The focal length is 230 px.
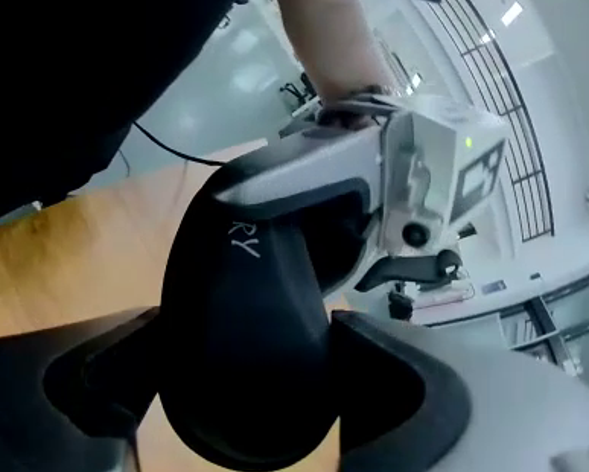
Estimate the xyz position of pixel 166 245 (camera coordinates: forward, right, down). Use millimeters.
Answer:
(330, -201, 21)

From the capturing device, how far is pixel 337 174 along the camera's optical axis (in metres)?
0.111

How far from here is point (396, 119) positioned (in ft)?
0.369

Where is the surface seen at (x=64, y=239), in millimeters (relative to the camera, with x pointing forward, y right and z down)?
(202, -281, 17)

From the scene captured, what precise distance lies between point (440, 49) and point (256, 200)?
16.372ft

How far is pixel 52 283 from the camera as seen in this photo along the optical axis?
0.598 feet

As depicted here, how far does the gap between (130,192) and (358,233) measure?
32.8cm

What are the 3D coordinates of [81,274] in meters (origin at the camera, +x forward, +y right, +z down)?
(0.215, -0.260, 0.060)

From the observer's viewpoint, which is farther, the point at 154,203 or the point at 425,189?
the point at 154,203

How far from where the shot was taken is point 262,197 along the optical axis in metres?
0.093

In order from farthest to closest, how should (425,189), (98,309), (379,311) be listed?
(379,311) → (98,309) → (425,189)

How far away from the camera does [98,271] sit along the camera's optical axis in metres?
0.234

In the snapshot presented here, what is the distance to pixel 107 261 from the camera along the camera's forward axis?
0.809 feet

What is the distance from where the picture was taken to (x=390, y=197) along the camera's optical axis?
0.470 feet

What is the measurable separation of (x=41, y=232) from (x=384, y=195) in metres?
0.359

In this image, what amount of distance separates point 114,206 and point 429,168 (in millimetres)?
367

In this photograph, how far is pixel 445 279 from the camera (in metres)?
1.572

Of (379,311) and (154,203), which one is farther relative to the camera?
(379,311)

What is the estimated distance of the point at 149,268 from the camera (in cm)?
29.9

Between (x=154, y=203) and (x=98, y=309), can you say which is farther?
(x=154, y=203)

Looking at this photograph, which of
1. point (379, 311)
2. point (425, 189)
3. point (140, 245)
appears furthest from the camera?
point (379, 311)

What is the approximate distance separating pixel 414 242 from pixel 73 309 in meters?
0.353

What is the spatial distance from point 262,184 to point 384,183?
81mm
